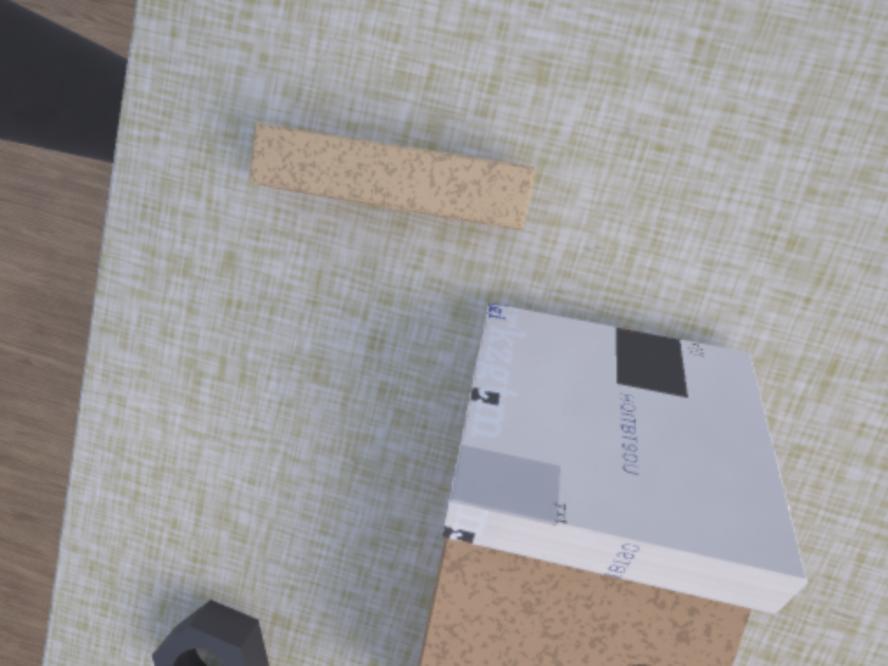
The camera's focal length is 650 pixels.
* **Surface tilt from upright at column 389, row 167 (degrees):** 90
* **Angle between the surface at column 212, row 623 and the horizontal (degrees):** 90
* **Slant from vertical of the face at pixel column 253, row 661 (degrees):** 1
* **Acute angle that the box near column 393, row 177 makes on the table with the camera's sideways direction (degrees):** 10
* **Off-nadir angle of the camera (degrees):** 9
